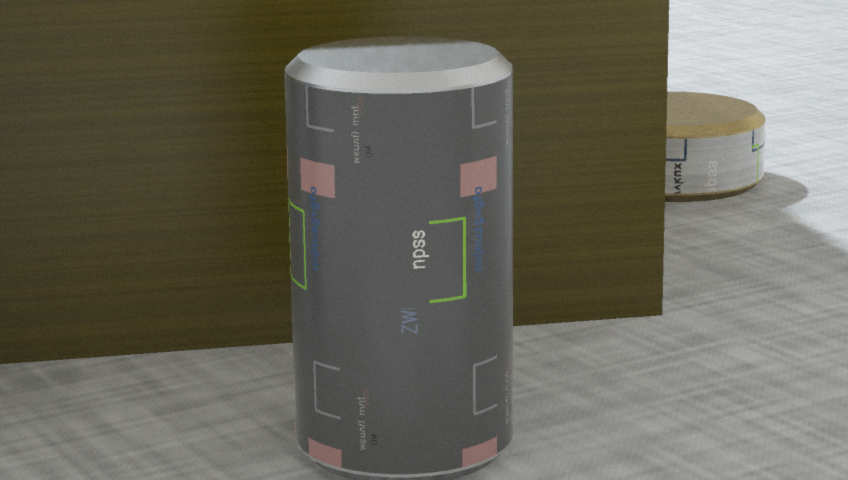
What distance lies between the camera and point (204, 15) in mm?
659

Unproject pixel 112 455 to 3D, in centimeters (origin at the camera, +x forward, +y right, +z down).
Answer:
(59.5, -9.5, 6.6)

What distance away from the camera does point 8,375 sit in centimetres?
66.6

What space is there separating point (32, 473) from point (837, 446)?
243mm

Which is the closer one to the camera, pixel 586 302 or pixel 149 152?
pixel 149 152

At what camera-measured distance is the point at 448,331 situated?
557 mm

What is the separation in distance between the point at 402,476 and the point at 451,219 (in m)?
0.077

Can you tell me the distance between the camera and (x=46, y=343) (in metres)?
0.678

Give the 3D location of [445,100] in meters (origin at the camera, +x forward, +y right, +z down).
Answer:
(0.538, 0.006, -0.038)

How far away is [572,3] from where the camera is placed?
26.88 inches

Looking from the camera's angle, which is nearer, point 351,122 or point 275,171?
point 351,122

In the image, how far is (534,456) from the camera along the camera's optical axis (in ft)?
1.938

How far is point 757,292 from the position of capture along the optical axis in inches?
29.40

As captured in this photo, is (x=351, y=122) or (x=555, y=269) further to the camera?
(x=555, y=269)

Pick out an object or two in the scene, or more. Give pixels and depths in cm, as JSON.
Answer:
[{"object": "can", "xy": [401, 255], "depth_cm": 54.8}]

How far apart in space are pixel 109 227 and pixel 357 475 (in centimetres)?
15.4

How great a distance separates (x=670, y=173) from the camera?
0.871 m

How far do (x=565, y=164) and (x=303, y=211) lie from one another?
0.164 meters
